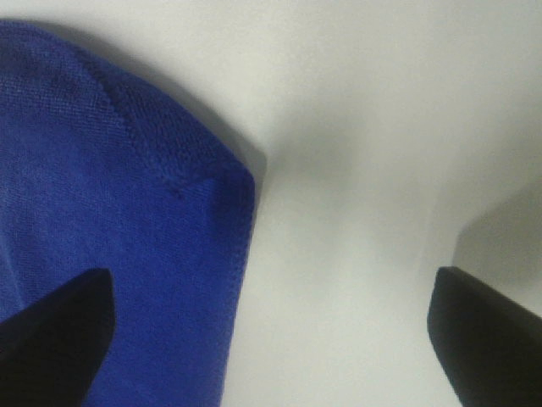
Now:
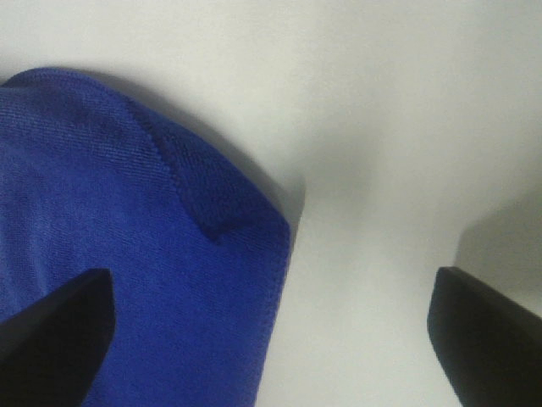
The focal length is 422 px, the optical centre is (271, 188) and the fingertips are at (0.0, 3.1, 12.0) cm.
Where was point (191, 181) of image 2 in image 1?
[147, 132]
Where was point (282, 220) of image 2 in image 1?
[245, 171]
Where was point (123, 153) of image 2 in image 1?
[77, 107]
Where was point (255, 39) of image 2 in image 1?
out of view
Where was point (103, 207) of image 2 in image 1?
[61, 168]
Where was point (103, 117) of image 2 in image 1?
[55, 70]
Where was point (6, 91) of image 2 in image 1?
out of view
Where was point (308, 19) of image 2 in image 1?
out of view
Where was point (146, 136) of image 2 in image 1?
[97, 86]
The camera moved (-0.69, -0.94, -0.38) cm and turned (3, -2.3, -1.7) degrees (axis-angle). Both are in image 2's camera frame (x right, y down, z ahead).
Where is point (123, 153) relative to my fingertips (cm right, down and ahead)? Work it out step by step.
In image 1: (77, 107)
Lens distortion: small
Corrected for the turn = (77, 107) rotated by (-3, 2.3, 1.7) degrees = (101, 126)
Shift in y = 126 - 153 = -27 px
Pixels from centre = 126 - 188 = -62 px
Depth = (focal length × move down - pixels from centre × move ahead) / shift = (422 × (-0.94) - (-62) × (-0.38)) / (-27) = (-396.68 - 23.56) / (-27) = -420.24 / (-27) = 15.6 cm
Right of the camera = (x - centre x) × depth / focal length = (123 - 271) × 15.6 / 422 = -5.5 cm
Down from the camera = (y - centre y) × depth / focal length = (153 - 188) × 15.6 / 422 = -1.3 cm
From the fingertips = (right, down, depth) - fingertips = (-5.5, -1.3, 15.6) - (0.0, 3.1, 12.0) = (-5.5, -4.4, 3.6) cm
Between the fingers? no
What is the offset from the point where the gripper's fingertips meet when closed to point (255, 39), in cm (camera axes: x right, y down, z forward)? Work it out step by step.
In image 1: out of view, so can't triangulate
Estimated depth ≈ 14.1 cm
Right of the camera = (x - centre x) × depth / focal length = (255 - 271) × 14.1 / 422 = -0.5 cm
Down from the camera = (y - centre y) × depth / focal length = (39 - 188) × 14.1 / 422 = -5.0 cm
From the fingertips = (right, down, depth) - fingertips = (-0.5, -5.0, 14.1) - (0.0, 3.1, 12.0) = (-0.5, -8.1, 2.1) cm
Between the fingers? no
